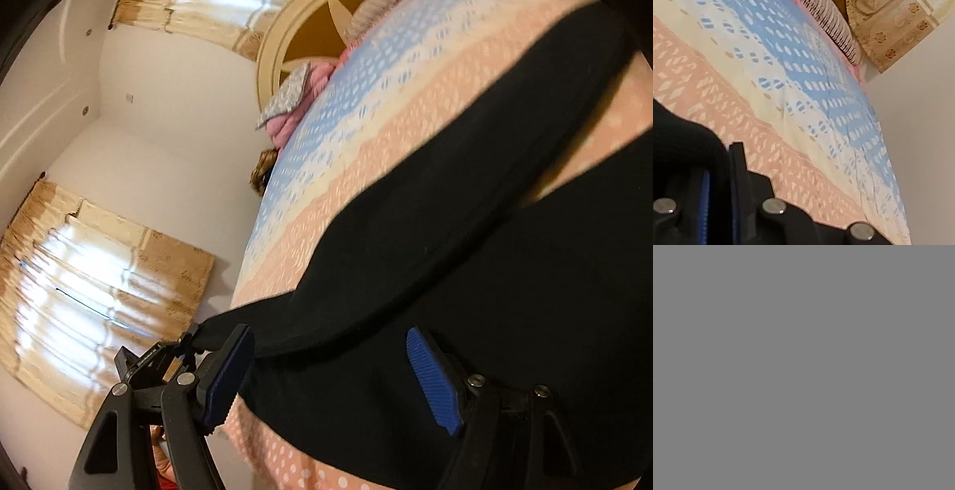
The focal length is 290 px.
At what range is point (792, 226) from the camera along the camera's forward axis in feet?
0.244

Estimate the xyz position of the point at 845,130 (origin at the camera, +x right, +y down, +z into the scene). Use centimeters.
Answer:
(11.1, 2.3, 76.8)

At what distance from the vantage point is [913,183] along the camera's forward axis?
6.103ft

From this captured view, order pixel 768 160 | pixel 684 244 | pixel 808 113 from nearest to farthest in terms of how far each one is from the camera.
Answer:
pixel 684 244, pixel 768 160, pixel 808 113

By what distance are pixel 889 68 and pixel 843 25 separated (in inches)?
27.16

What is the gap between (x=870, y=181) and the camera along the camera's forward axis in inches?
29.11

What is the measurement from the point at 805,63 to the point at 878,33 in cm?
128.8

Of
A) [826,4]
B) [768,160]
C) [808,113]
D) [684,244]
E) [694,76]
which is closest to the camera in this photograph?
[684,244]

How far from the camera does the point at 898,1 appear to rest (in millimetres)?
1746

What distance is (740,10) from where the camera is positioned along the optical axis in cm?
55.9

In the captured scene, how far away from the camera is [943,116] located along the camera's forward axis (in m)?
1.984

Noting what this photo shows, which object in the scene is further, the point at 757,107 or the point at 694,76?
the point at 757,107

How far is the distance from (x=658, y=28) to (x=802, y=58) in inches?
20.16

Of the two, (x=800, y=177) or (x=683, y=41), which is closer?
(x=683, y=41)

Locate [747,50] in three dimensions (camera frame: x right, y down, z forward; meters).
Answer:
(-0.097, -0.125, 0.483)

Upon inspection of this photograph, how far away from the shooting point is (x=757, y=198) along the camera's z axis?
0.087 metres

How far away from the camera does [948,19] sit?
72.91 inches

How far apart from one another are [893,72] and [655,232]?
7.198 feet

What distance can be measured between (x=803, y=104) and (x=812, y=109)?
32mm

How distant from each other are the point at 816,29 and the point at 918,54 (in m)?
1.093

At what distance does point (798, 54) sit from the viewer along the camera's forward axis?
0.768m

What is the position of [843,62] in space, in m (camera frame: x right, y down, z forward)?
(0.209, -0.293, 1.433)
